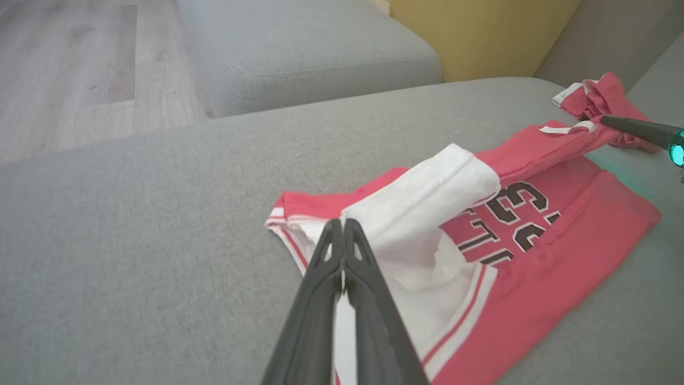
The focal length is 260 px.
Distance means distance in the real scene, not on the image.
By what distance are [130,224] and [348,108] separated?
29.1 cm

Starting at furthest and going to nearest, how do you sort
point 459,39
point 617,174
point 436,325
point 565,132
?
point 459,39 > point 617,174 > point 565,132 > point 436,325

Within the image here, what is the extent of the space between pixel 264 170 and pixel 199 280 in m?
0.121

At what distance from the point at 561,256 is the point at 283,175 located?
27.1 centimetres

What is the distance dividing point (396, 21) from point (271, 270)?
84.1 cm

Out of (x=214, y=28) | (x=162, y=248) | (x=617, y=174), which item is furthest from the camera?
(x=214, y=28)

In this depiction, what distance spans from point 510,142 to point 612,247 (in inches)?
5.76

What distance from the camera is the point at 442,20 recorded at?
68.6 centimetres

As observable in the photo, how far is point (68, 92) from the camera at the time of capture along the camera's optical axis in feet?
3.038

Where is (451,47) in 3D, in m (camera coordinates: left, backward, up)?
(-0.296, -0.688, 0.419)

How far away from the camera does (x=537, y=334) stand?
0.185 meters

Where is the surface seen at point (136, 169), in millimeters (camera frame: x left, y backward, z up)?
(205, -255, 34)

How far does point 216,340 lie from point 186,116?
964 millimetres

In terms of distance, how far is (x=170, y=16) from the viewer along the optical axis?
4.924 feet

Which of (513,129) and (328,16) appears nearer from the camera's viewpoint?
(513,129)

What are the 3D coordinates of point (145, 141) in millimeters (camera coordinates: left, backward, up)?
(224, -292, 71)

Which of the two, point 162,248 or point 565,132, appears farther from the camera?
point 565,132

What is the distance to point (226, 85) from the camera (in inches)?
20.23

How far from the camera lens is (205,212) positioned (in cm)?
22.4

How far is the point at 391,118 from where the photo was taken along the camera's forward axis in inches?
13.90

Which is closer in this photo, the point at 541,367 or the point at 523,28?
the point at 541,367

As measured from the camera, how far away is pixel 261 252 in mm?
206

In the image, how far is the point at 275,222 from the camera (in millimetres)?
218
